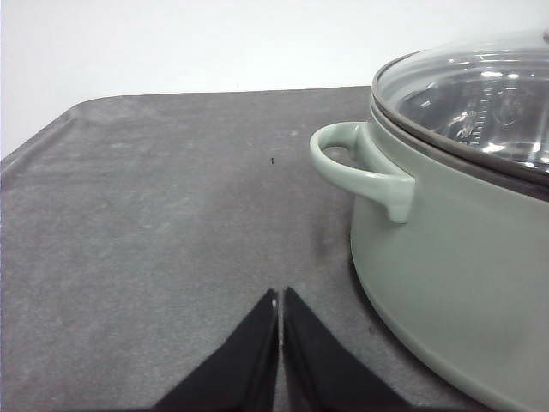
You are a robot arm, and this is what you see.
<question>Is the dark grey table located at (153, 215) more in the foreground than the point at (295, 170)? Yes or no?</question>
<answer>Yes</answer>
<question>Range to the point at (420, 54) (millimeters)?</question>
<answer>283</answer>
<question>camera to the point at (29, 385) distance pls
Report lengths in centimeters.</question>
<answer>23.7</answer>
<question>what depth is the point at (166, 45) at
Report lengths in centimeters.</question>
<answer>68.0</answer>
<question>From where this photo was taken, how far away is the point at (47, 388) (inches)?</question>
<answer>9.3</answer>
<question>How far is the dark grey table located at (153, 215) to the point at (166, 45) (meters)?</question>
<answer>0.416</answer>
